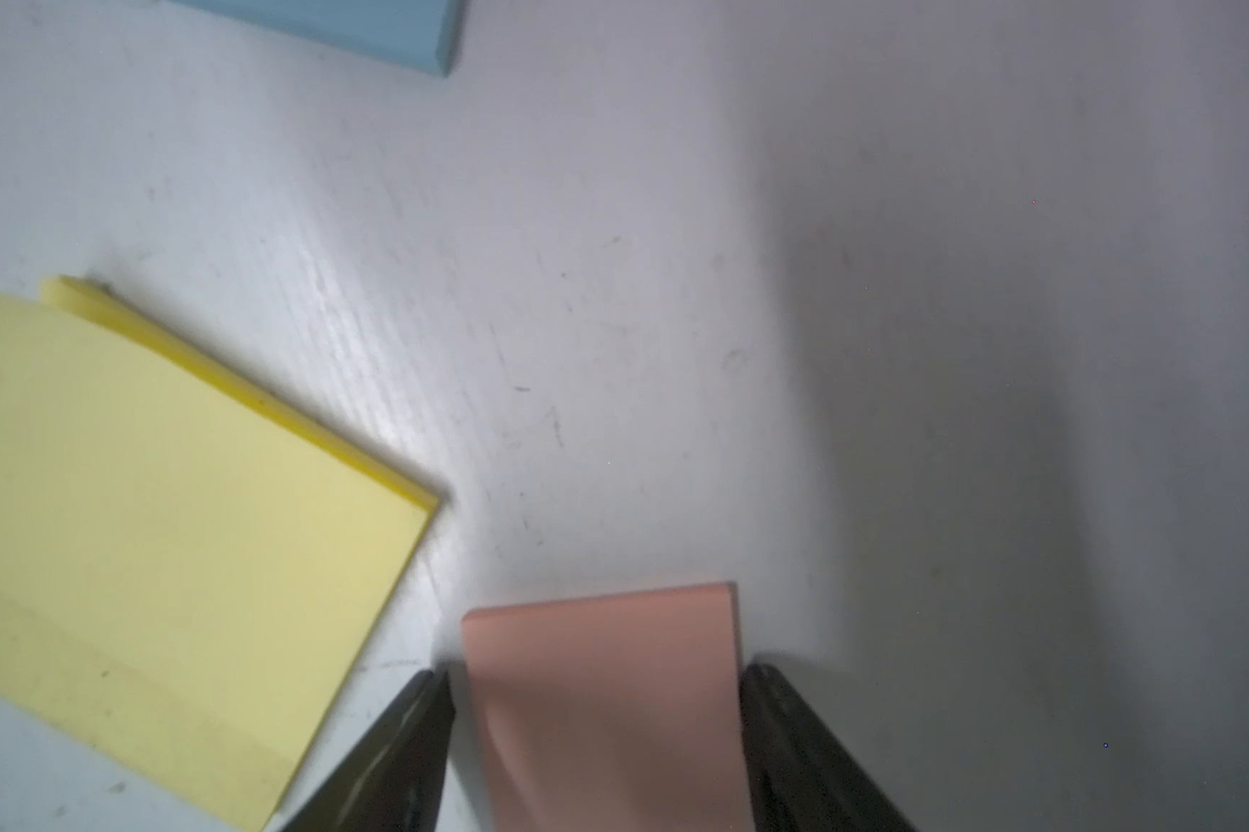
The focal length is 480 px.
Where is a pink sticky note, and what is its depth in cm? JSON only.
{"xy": [603, 679], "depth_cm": 7.7}
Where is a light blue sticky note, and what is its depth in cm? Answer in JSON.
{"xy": [397, 26], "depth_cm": 6.8}
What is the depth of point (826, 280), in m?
0.073
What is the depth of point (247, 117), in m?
0.071
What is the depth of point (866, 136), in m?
0.069
